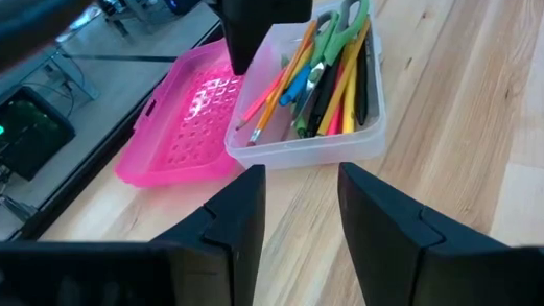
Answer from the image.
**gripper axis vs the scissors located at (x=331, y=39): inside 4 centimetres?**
no

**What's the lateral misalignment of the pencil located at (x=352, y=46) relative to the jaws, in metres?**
right: 0.07

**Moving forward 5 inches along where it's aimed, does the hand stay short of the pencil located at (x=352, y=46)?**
yes

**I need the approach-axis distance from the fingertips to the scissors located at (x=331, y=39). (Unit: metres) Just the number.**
0.25

